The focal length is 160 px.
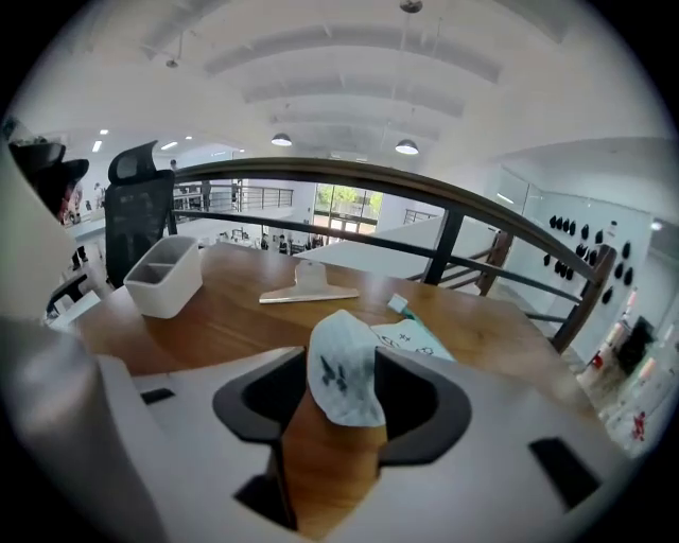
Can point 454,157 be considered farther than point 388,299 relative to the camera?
Yes

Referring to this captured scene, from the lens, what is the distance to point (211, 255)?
14.97 inches

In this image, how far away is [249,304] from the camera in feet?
0.769

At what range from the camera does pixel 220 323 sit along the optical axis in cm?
18.7

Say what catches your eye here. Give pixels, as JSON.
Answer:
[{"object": "pouch", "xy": [343, 365]}]

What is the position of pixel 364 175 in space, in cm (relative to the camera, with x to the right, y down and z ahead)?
(7.6, -27.8, 44.1)

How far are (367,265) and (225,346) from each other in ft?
6.796

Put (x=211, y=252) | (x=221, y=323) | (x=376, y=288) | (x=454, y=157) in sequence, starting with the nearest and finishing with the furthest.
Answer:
(x=221, y=323) < (x=376, y=288) < (x=211, y=252) < (x=454, y=157)

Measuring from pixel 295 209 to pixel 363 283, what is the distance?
821.7cm

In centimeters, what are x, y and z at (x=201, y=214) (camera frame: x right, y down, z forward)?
(-68.5, -26.1, 62.2)

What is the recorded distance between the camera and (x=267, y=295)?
251 millimetres

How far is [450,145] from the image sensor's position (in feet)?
9.966

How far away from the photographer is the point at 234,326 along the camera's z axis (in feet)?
0.625

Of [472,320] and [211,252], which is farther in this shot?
[211,252]

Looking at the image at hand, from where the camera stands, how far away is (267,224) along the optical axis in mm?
585

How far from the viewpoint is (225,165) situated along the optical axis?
49.2 cm

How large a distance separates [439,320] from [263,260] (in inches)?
16.63

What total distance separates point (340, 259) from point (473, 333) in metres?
2.011
